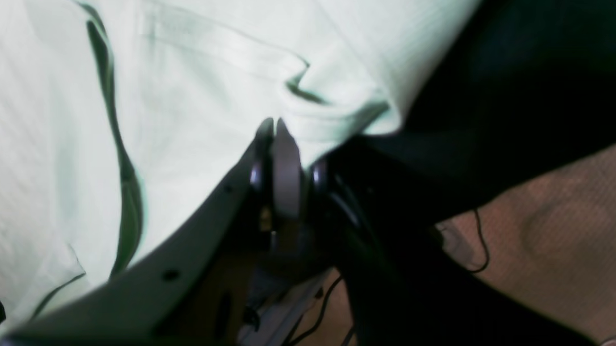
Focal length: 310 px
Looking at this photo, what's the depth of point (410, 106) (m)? approx. 0.095 m
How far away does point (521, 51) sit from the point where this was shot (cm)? approx. 8.7 cm
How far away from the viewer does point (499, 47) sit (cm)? approx. 8.9 cm
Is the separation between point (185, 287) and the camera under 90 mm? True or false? true
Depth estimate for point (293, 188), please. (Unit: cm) approx. 9.3 cm
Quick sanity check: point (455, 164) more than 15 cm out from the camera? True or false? false
